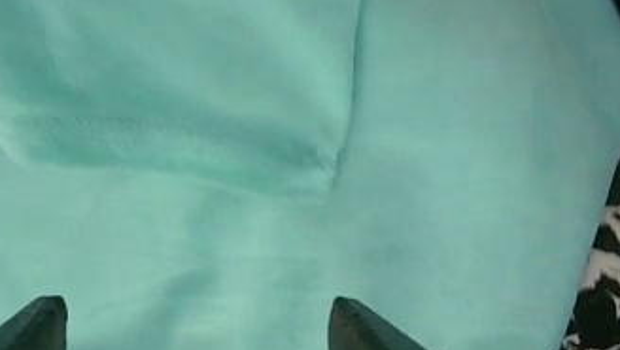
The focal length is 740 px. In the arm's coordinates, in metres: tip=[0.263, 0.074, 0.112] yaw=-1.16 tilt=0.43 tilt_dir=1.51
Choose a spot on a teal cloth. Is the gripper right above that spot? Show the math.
Teal cloth: pixel (199, 46)
Going straight down, the gripper lands at: (327, 76)
Error right in the image ~ -0.041 m
Error up in the image ~ 0.003 m
Image right, in the arm's axes = (cos(yaw), sin(yaw)) = (cos(-1.16), sin(-1.16)) = (0.399, -0.917)
Image up, in the arm's axes = (-sin(yaw), cos(yaw)) = (0.917, 0.399)
Move = error right * image right + error up * image up = -0.041 * (0.399, -0.917) + 0.003 * (0.917, 0.399) = (-0.014, 0.039) m
Goal = tip + move = (0.263, 0.074) + (-0.014, 0.039) = (0.249, 0.113) m
Length of the move = sqrt((-0.014)**2 + 0.039**2) = 0.041 m
Lined up (within 0.02 m)? 0.041 >= 0.02, so no
